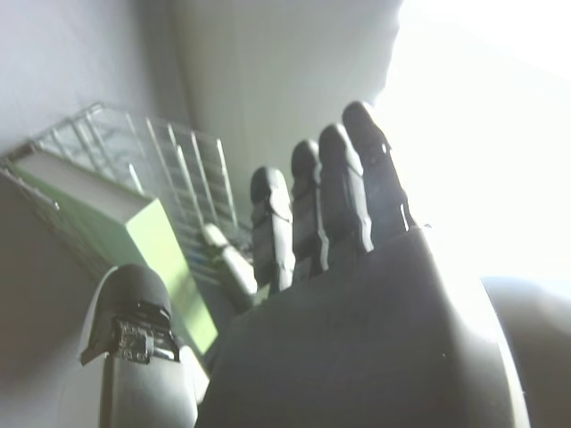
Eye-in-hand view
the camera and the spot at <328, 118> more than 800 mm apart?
No
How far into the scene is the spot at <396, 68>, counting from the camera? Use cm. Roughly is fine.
31
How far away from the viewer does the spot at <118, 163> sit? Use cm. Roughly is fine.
33
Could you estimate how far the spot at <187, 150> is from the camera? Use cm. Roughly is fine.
42
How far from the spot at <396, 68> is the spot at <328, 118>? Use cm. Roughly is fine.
10
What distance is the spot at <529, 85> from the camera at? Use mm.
291
